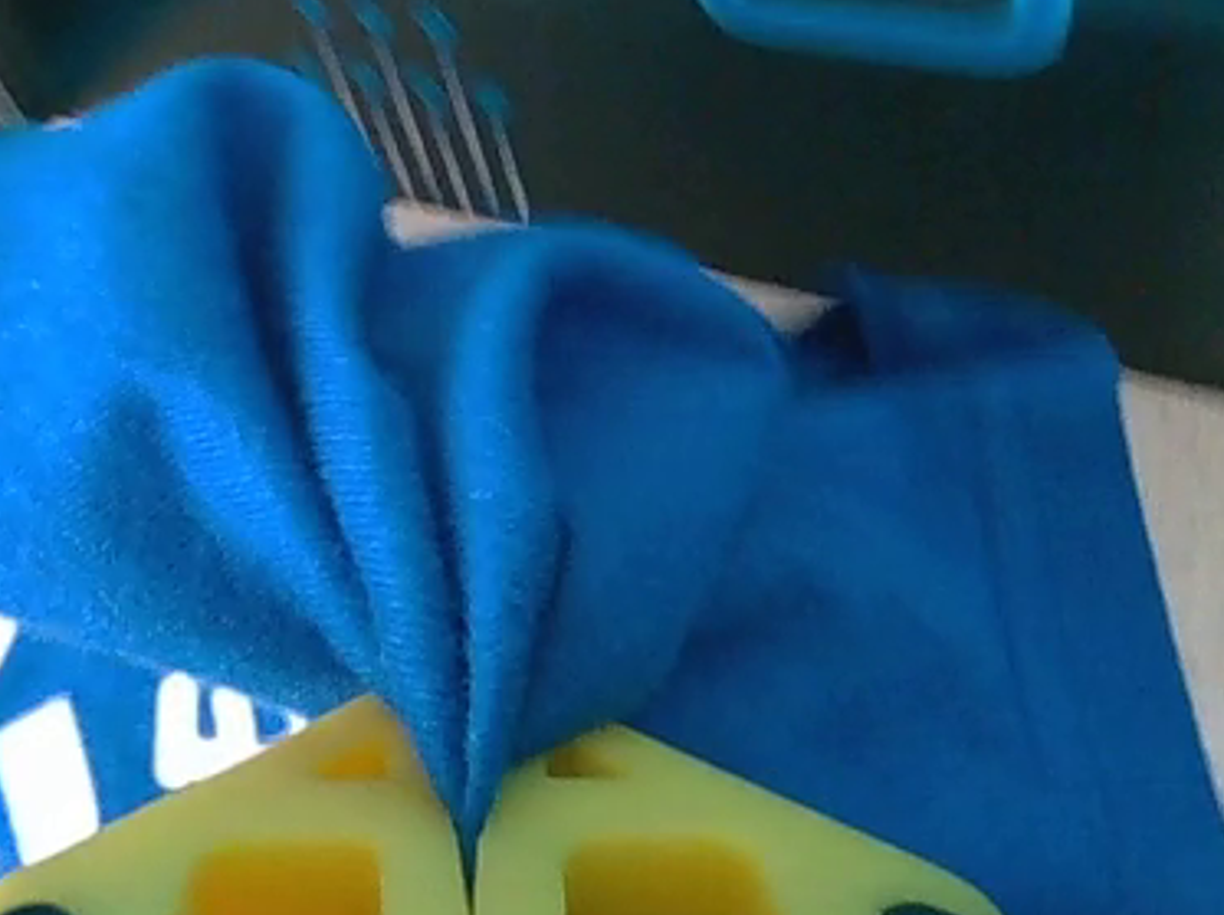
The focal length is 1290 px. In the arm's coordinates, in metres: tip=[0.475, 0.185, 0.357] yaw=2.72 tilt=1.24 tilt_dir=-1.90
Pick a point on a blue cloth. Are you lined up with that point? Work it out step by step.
Blue cloth: at (126, 391)
Spot straight below the gripper: (473, 765)
Gap right in the image ≈ -0.016 m
Gap up in the image ≈ 0.016 m
Image right, in the arm's axes = (cos(yaw), sin(yaw)) = (cos(2.72), sin(2.72)) = (-0.912, 0.409)
Image up, in the arm's axes = (-sin(yaw), cos(yaw)) = (-0.409, -0.912)
Move = gap right × image right + gap up × image up = -0.016 × (-0.912, 0.409) + 0.016 × (-0.409, -0.912) = (0.008, -0.021) m
New position = tip + move = (0.475, 0.185) + (0.008, -0.021) = (0.483, 0.164) m
Length of the move = √(0.008² + (-0.021)²) = 0.022 m
Lined up (within 0.02 m)? 0.022 ≥ 0.02, so no
